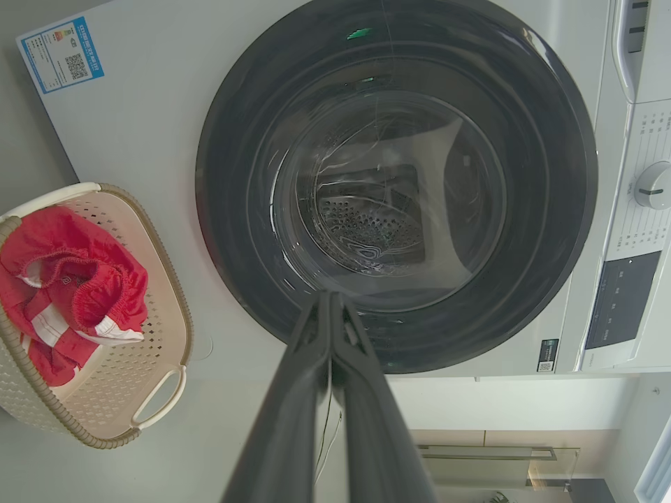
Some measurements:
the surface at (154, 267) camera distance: 0.467 m
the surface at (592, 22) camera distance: 0.299 m
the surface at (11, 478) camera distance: 0.374 m
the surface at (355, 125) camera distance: 0.430 m
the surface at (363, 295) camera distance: 0.508 m
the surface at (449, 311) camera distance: 0.464 m
